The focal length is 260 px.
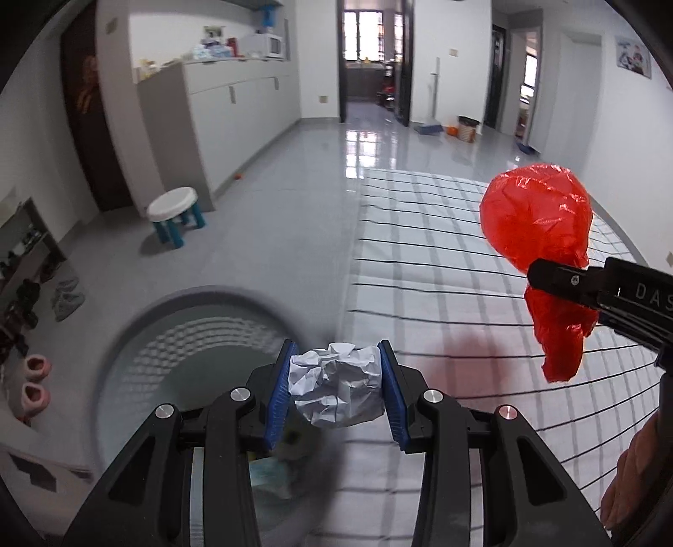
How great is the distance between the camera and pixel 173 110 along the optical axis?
2.789 feet

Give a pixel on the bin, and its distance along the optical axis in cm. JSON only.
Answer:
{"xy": [139, 333], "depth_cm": 22.4}

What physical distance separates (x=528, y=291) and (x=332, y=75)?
10.489ft

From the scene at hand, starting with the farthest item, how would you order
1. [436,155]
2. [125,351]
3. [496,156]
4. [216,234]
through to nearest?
1. [496,156]
2. [436,155]
3. [216,234]
4. [125,351]

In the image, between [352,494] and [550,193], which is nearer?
[550,193]

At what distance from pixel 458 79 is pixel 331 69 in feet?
4.758

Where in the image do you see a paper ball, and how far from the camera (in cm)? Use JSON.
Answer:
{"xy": [336, 389], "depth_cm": 9.5}

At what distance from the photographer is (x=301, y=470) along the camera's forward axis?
32.0 cm

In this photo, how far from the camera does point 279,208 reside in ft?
4.171

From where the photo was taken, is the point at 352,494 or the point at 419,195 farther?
the point at 419,195

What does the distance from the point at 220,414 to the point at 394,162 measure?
197.6cm

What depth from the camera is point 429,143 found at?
2181 millimetres

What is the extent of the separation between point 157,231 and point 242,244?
0.497 meters

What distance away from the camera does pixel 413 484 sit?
13.8 cm

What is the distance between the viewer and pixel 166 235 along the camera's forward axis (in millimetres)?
1102

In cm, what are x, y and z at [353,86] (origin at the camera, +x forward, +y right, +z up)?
(349.8, 27.2, 335.1)

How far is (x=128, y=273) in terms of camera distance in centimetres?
96.0

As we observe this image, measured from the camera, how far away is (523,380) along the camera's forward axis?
185mm

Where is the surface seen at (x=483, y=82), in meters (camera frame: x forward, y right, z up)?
(1.950, 1.692, 2.300)
